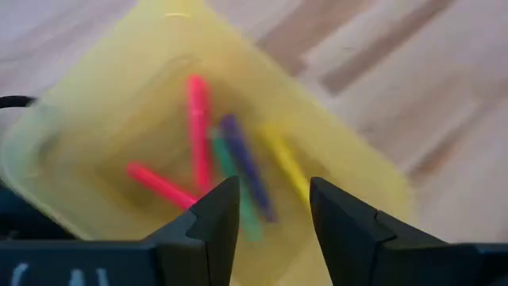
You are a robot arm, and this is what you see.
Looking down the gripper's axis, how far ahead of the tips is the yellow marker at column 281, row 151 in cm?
around 8.9 cm
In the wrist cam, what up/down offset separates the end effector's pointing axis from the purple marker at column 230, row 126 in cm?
0.2 cm up
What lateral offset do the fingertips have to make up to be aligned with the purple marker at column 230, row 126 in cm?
3.0 cm to the left
